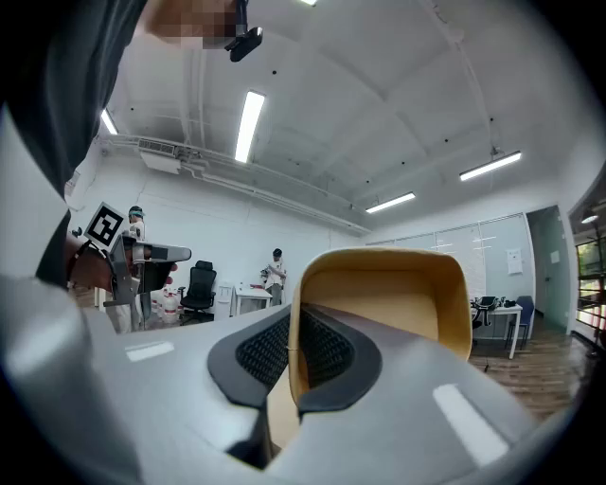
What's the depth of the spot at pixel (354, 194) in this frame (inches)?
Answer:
Around 170.6 inches.
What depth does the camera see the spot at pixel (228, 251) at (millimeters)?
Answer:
About 3038 millimeters.
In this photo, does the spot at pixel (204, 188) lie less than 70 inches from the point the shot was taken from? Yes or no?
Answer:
no
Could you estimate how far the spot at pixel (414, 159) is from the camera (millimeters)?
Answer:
Around 2580 millimeters.
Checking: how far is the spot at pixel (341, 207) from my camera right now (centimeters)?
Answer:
470.9 centimeters or so.
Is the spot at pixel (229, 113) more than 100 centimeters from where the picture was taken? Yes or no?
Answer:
yes
